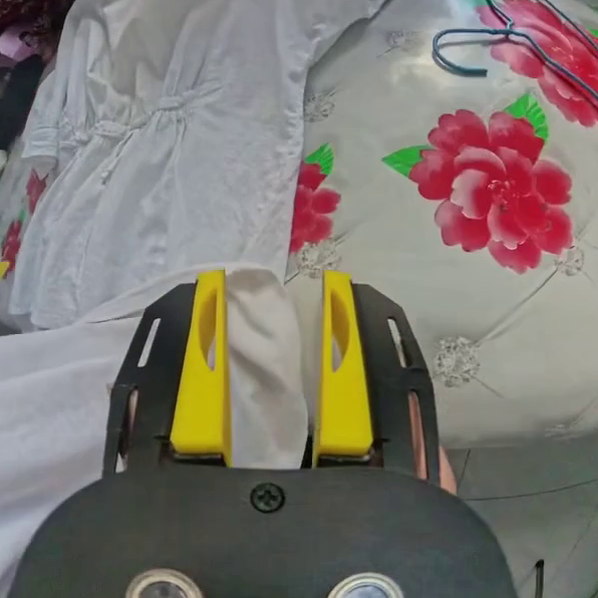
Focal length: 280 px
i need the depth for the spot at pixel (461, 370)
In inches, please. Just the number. 6.4
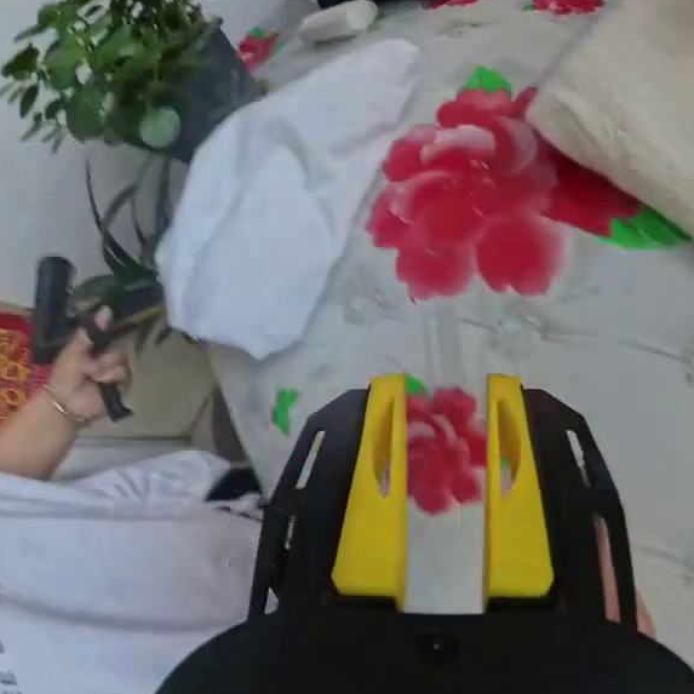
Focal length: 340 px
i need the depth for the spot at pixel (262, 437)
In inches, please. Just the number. 11.6
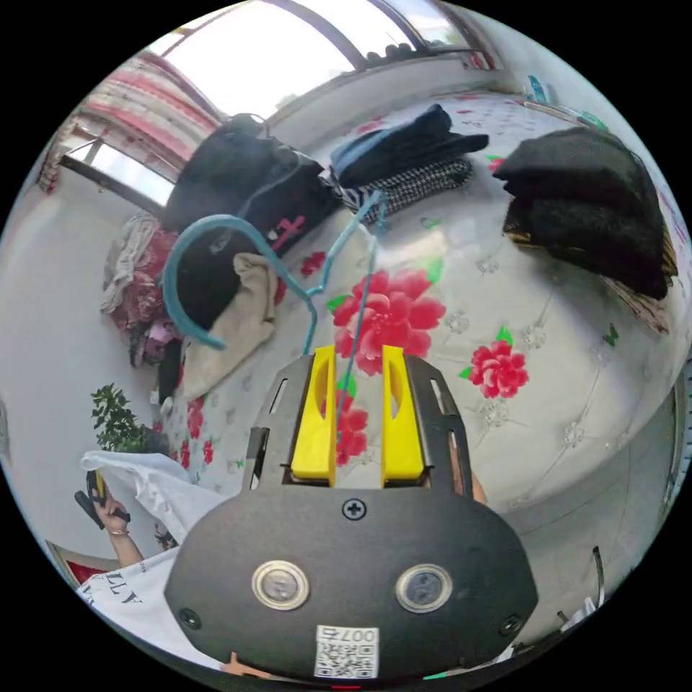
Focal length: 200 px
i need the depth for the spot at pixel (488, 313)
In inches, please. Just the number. 9.4
